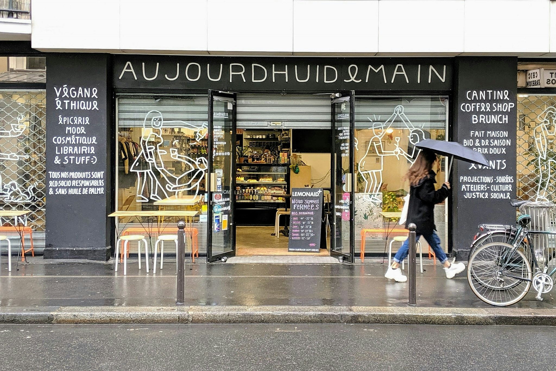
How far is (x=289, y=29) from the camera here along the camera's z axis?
8594 mm

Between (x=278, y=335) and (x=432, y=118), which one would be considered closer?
(x=278, y=335)

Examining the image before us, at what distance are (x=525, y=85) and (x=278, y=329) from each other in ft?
22.5

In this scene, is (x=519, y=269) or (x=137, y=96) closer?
(x=519, y=269)

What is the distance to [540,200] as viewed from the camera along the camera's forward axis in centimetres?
955

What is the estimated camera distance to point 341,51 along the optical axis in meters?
8.64

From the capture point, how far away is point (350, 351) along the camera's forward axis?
5.02m

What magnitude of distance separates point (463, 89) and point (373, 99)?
1581 mm

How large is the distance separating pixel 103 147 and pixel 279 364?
5699mm

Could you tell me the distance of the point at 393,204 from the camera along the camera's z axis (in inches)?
377

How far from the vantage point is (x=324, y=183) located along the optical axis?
14.8 meters

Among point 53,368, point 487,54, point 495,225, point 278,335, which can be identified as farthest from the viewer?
point 487,54

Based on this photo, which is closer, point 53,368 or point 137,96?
point 53,368

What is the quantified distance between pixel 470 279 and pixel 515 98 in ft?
13.7

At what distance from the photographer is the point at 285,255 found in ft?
31.5

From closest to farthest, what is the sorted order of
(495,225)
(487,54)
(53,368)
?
(53,368) < (495,225) < (487,54)

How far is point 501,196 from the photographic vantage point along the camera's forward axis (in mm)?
8945

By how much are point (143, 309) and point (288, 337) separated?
186cm

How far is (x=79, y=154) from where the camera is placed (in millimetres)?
8836

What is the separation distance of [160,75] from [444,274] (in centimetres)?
599

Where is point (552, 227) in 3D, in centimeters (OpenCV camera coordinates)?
(350, 53, 640)

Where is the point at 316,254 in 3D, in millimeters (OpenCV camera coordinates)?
(742, 1334, 9695)

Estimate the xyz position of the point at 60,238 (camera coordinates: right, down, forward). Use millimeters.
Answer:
(-3822, 933, 8828)
